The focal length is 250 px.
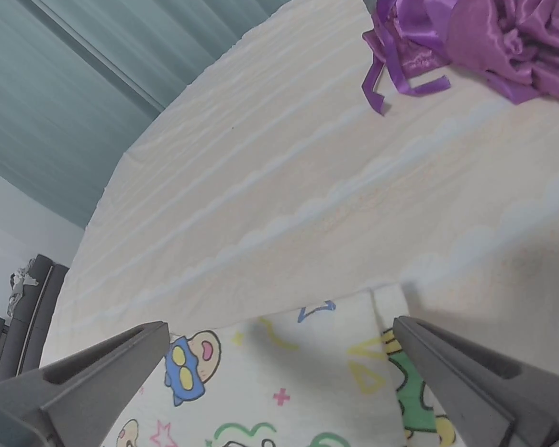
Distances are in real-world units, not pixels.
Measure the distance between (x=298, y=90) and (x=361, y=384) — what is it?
309mm

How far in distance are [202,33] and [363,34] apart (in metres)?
1.225

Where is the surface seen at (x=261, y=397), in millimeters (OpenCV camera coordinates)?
(-8, 81, 103)

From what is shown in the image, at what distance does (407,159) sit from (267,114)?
0.214 meters

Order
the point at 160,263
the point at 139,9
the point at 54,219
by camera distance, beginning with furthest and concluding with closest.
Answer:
1. the point at 54,219
2. the point at 139,9
3. the point at 160,263

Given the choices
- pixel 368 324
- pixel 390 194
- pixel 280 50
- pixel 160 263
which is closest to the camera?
pixel 368 324

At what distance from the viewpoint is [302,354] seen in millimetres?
107

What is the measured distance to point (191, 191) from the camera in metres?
0.335

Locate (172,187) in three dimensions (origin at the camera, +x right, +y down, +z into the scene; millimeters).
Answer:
(-182, -58, 395)

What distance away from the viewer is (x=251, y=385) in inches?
4.24

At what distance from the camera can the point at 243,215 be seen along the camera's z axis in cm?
23.0

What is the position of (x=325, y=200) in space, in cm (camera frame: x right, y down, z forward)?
(3.4, -1.6, 17.8)

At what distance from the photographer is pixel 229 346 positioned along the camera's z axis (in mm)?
122

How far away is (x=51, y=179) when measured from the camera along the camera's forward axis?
4.987 feet

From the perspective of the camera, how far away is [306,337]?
0.111 metres

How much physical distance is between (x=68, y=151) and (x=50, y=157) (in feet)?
0.635

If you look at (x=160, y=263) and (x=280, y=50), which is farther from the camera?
(x=280, y=50)

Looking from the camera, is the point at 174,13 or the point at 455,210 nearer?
the point at 455,210

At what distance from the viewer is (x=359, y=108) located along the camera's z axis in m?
0.203

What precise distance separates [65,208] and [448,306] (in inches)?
102.19

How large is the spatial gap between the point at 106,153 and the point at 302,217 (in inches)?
71.24

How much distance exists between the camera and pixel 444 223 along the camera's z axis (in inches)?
4.66

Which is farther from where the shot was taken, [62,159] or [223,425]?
[62,159]
